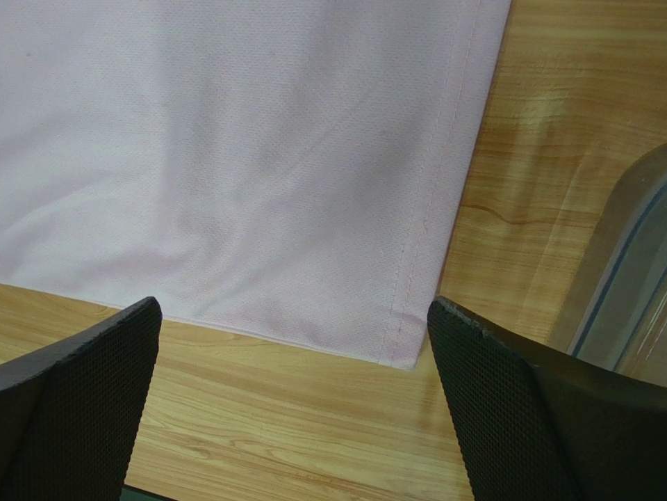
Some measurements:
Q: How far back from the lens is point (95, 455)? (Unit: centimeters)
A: Approximately 9.7 cm.
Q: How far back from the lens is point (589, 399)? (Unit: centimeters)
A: Approximately 7.0 cm.
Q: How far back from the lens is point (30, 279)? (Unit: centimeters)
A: Approximately 26.7 cm.
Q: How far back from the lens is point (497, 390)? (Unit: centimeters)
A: Approximately 10.1 cm.
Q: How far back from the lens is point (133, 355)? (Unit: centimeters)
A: Approximately 12.0 cm.
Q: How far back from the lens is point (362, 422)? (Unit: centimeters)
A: Approximately 25.9 cm.
